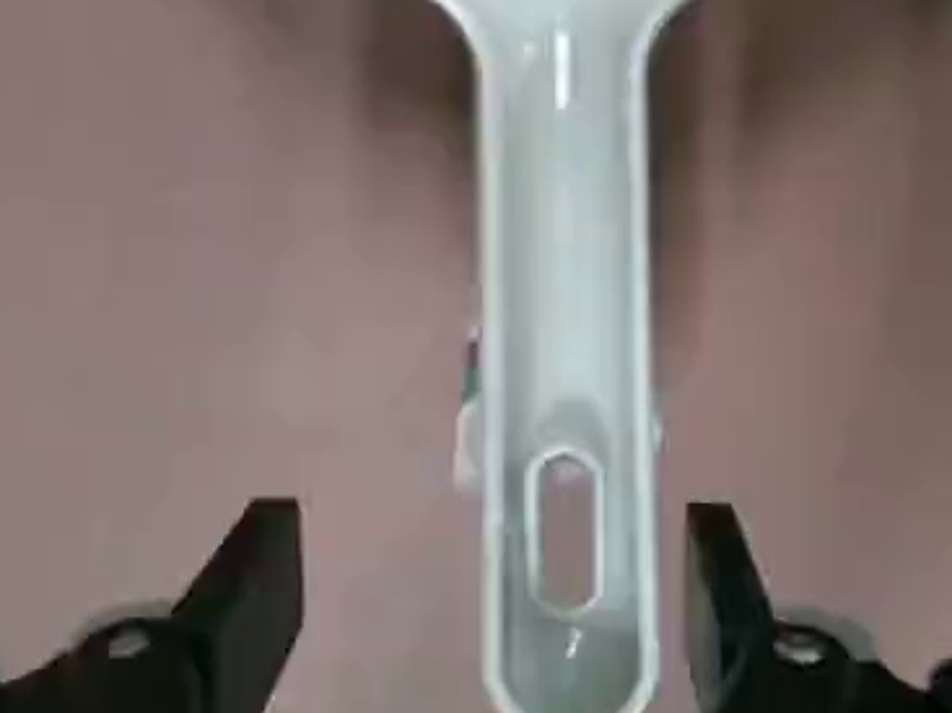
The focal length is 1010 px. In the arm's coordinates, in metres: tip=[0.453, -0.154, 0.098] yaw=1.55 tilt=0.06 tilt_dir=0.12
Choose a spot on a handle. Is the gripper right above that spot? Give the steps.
Handle: at (564, 359)
Where the gripper would land: (497, 531)
Gap right in the picture ≈ 0.010 m
Gap up in the picture ≈ 0.025 m
Picture right, in the arm's axes = (cos(yaw), sin(yaw)) = (cos(1.55), sin(1.55)) = (0.021, 1.000)
Picture up, in the arm's axes = (-sin(yaw), cos(yaw)) = (-1.000, 0.021)
Move = gap right × picture right + gap up × picture up = 0.010 × (0.021, 1.000) + 0.025 × (-1.000, 0.021) = (-0.025, 0.011) m
Target = tip + move = (0.453, -0.154) + (-0.025, 0.011) = (0.428, -0.143) m
Length of the move = √((-0.025)² + 0.011²) = 0.027 m
Lined up (within 0.02 m)? 0.027 ≥ 0.02, so no
